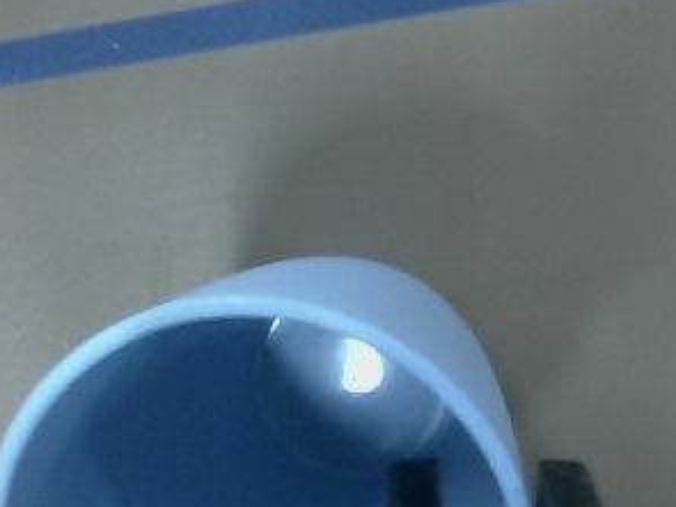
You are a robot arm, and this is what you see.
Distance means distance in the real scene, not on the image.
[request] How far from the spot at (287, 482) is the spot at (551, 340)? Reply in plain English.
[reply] ~6.8 cm
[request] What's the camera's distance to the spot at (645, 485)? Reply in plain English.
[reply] About 24.8 cm from the camera.
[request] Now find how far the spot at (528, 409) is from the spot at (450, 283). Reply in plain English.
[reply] Around 3.5 cm, point to point.
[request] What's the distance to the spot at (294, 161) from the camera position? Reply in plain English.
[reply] About 24.5 cm from the camera.
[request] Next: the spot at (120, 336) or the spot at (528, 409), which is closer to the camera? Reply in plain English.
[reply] The spot at (120, 336) is in front.
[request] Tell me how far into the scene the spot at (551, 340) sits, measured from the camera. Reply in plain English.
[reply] Looks like 24.5 cm.
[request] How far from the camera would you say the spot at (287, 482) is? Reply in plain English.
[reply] Estimated at 23.8 cm.
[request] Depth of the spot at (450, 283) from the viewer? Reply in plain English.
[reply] 24.5 cm.
